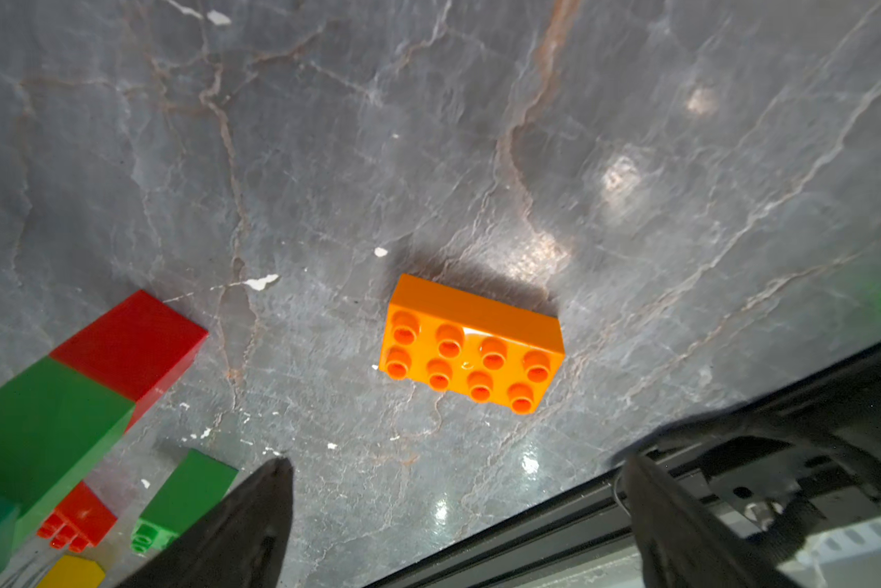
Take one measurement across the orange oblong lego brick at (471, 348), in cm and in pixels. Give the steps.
Actual size ≈ 3.6 cm
Edges: (458, 392), (486, 298)
Apparent size = sqrt((486 - 458)^2 + (392 - 298)^2) = 98 px
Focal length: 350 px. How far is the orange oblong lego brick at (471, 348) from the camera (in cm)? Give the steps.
Depth = focal length * actual size / apparent size = 350 * 3.6 / 98 = 12.9 cm
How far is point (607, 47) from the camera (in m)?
0.092
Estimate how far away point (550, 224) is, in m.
0.119
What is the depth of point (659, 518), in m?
0.080
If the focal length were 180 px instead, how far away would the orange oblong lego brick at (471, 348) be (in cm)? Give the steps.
Depth = focal length * actual size / apparent size = 180 * 3.6 / 98 = 6.6 cm
